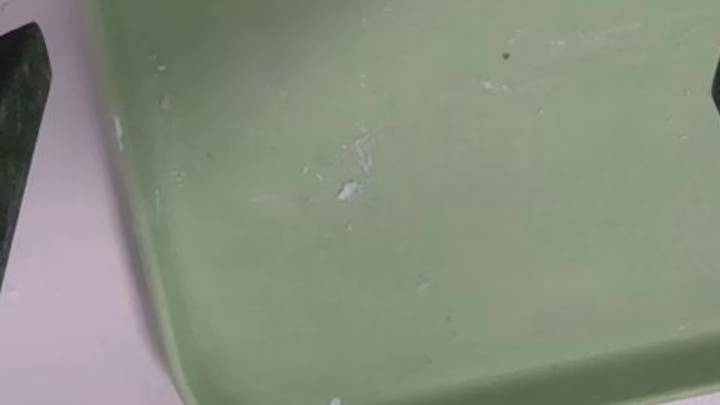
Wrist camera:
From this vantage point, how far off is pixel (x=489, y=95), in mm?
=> 208 mm
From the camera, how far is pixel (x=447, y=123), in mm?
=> 209 mm
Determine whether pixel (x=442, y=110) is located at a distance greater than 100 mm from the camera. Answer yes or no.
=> Yes
